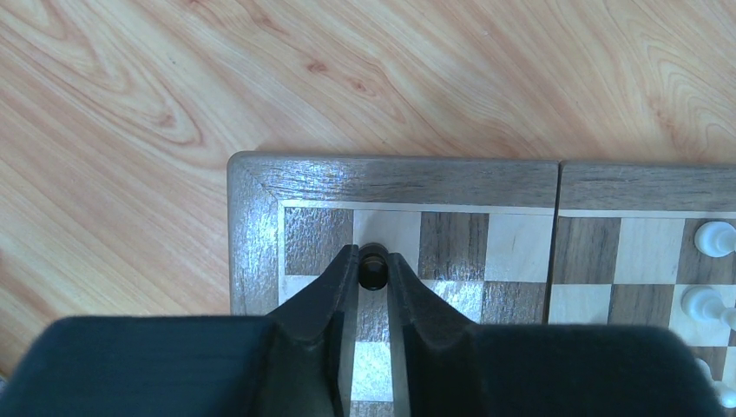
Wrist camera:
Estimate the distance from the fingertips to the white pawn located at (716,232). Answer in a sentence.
Distance is 14.9 cm.
